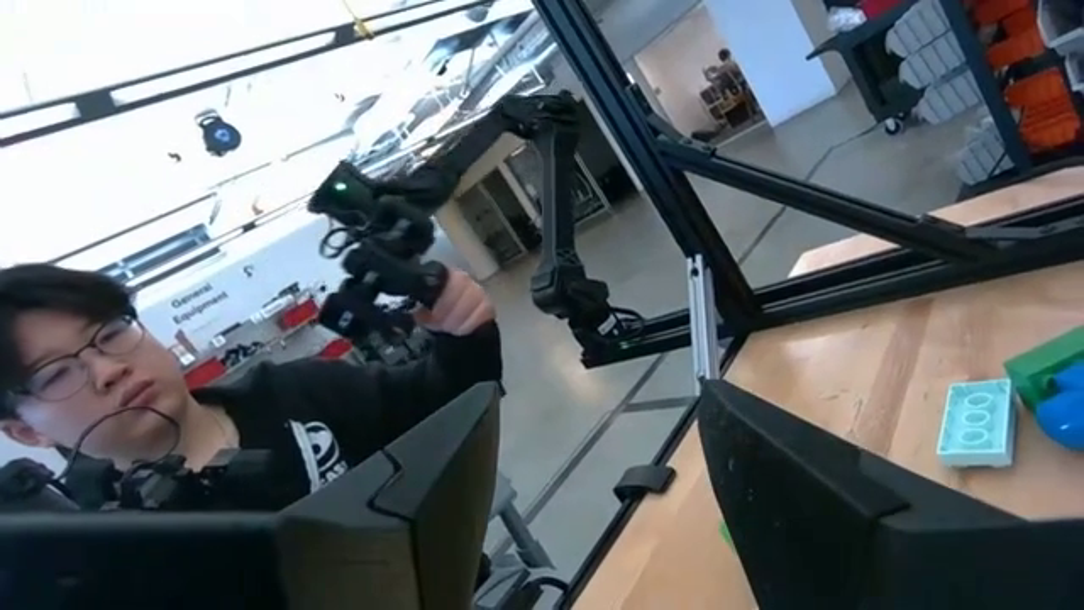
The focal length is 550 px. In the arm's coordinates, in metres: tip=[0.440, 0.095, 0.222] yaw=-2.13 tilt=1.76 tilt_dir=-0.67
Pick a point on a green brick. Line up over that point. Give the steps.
Green brick: at (1034, 366)
Where the gripper would land: below the picture
Error right in the picture ~ 0.205 m
Error up in the picture ~ 0.186 m
Picture right, in the arm's axes = (cos(yaw), sin(yaw)) = (cos(-2.13), sin(-2.13)) = (-0.531, -0.848)
Picture up, in the arm's axes = (-sin(yaw), cos(yaw)) = (0.848, -0.531)
Move = error right * picture right + error up * picture up = 0.205 * (-0.531, -0.848) + 0.186 * (0.848, -0.531) = (0.049, -0.273) m
Goal = tip + move = (0.440, 0.095) + (0.049, -0.273) = (0.489, -0.178) m
Length of the move = sqrt(0.049**2 + (-0.273)**2) = 0.277 m
Lined up to begin with (within 0.02 m)? 0.277 >= 0.02, so no
